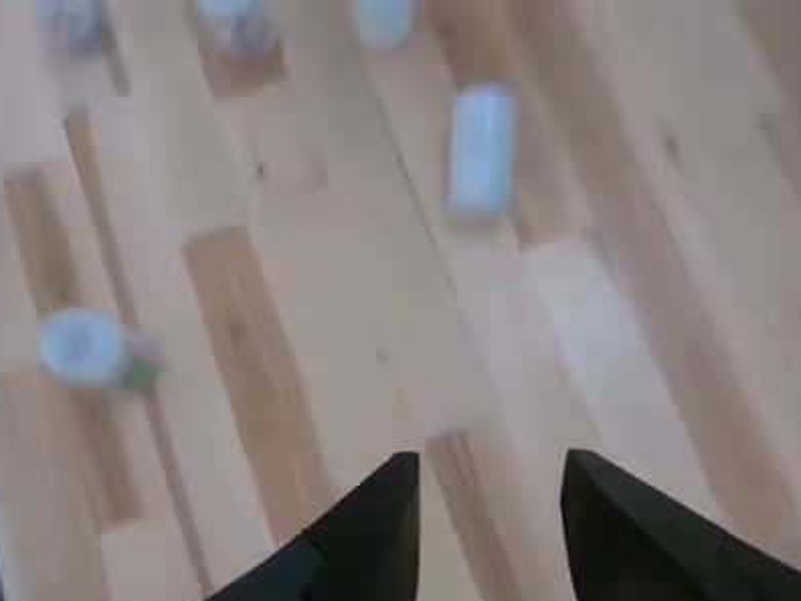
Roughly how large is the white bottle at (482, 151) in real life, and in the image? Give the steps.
Actual span ≈ 7.3 cm
Opposite edges: (482, 86), (482, 215)
Span in the image = 215 - 86 = 129 px
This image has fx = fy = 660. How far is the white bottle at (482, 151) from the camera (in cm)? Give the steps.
Distance = focal length · actual span / span in the image = 660 · 7.3 / 129 = 37.3 cm
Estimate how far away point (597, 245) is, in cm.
36.3
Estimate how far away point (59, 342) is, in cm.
29.7
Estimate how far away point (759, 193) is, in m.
0.37
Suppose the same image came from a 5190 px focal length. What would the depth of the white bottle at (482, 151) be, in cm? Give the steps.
Distance = focal length · actual span / span in the image = 5190 · 7.3 / 129 = 293.7 cm
